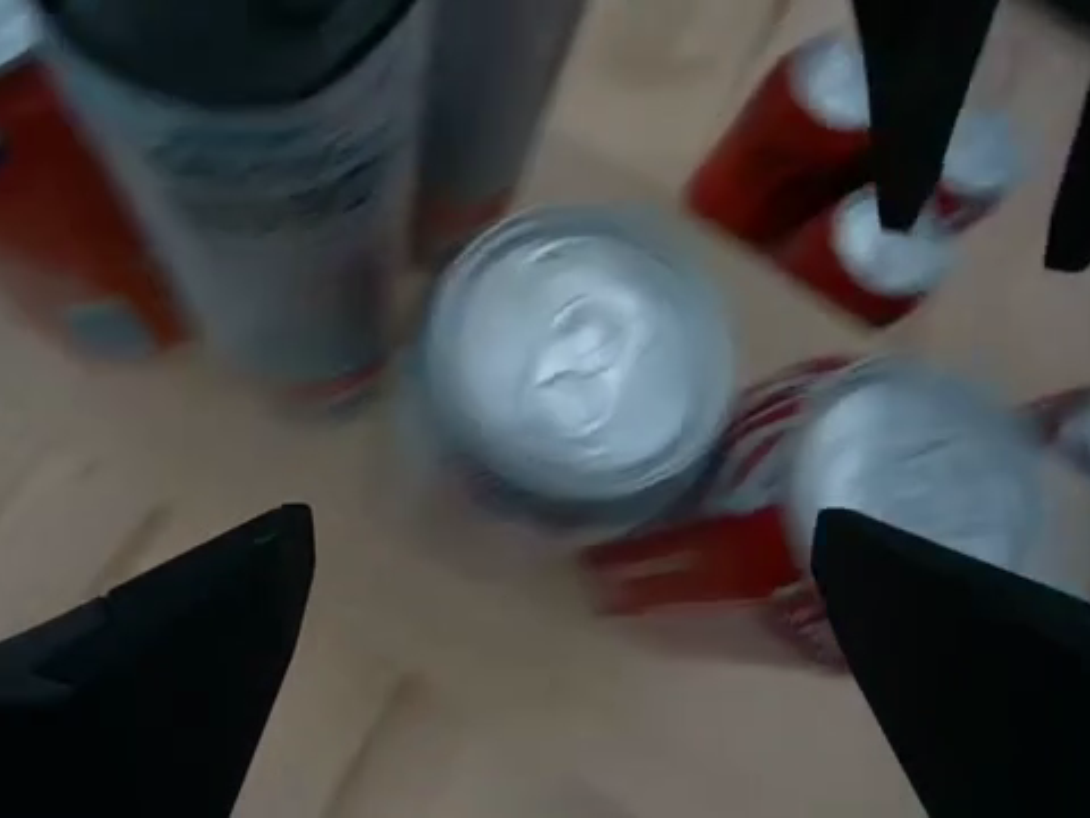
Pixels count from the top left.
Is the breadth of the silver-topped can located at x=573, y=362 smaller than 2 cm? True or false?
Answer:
False.
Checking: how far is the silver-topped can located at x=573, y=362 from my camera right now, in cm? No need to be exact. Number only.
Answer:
13
